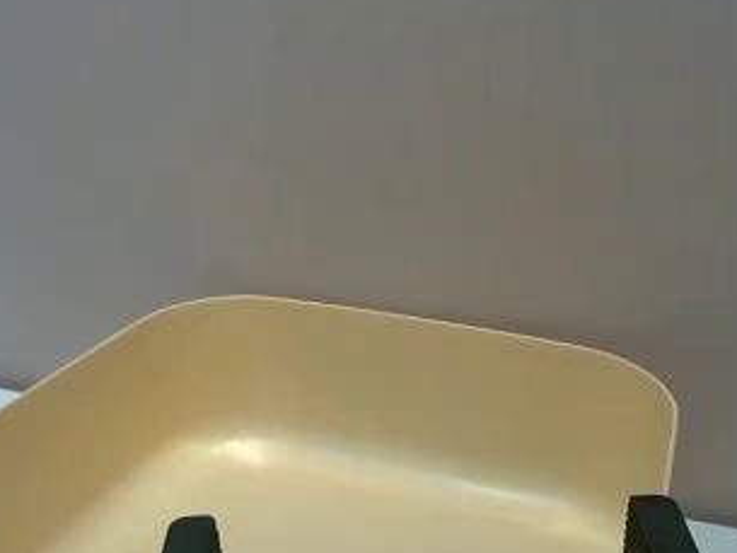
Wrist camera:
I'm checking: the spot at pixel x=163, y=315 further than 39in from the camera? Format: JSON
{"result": false}

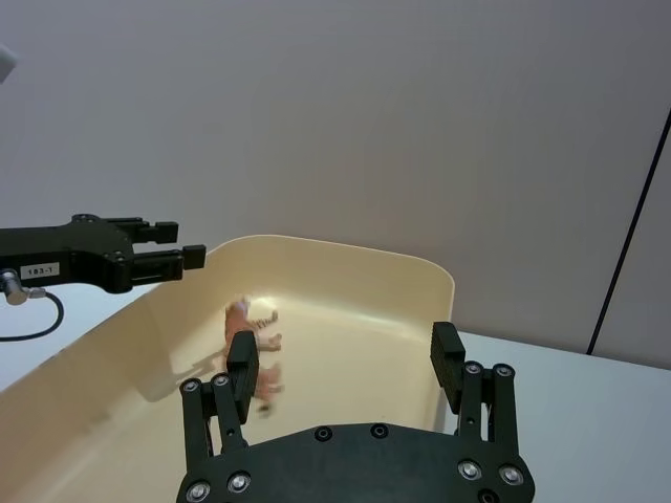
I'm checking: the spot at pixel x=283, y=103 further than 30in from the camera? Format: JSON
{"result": false}

